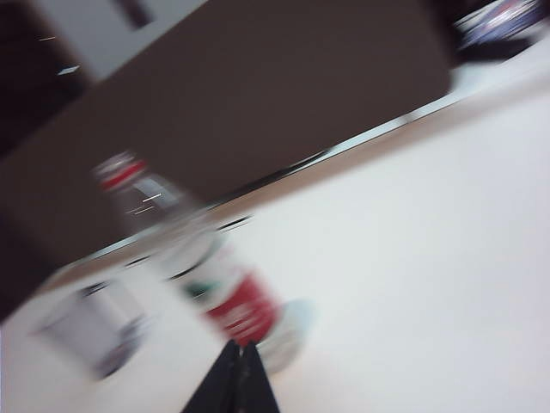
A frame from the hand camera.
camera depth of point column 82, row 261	115.0 cm
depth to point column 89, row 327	49.8 cm
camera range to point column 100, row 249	107.7 cm
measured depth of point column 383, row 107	66.0 cm
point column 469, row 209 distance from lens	39.9 cm
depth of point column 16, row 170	96.3 cm
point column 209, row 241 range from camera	31.7 cm
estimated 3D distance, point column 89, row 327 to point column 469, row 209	47.0 cm
